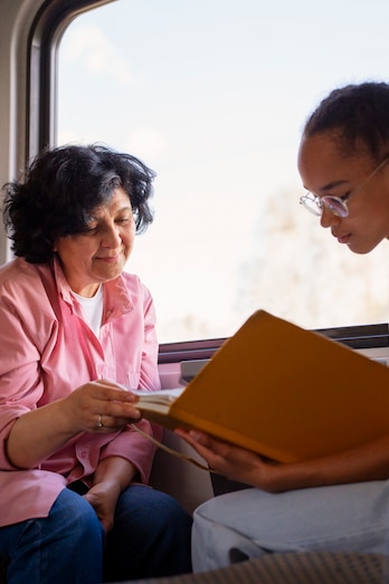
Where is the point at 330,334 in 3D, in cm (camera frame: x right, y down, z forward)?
(36, 11, 203)

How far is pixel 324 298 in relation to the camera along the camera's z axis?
206 cm

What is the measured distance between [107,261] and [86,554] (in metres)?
0.68

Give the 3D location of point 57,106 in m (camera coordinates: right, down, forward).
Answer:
(-0.48, -0.66, 2.74)

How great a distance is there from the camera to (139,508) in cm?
166

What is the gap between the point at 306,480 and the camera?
1133 millimetres

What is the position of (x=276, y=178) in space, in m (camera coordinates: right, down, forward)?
(0.23, -0.32, 2.18)

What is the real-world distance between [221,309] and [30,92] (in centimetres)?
108

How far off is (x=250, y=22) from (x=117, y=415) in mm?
1408

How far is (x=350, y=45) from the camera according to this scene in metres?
2.08

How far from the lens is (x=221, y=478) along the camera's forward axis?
1.55 m

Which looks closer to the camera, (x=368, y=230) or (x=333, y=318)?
(x=368, y=230)

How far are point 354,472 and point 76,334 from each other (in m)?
0.86

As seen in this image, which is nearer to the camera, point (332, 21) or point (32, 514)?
point (32, 514)

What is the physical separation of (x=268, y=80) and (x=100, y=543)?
1.38 metres

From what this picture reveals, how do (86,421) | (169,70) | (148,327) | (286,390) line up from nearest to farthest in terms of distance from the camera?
(286,390) → (86,421) → (148,327) → (169,70)

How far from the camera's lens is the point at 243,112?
2268 mm

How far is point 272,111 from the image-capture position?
221cm

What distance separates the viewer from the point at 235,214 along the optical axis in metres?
2.24

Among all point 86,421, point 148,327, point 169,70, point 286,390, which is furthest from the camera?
point 169,70

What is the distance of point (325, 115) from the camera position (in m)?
1.47

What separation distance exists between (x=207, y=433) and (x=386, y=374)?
0.30m

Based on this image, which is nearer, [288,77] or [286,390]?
[286,390]
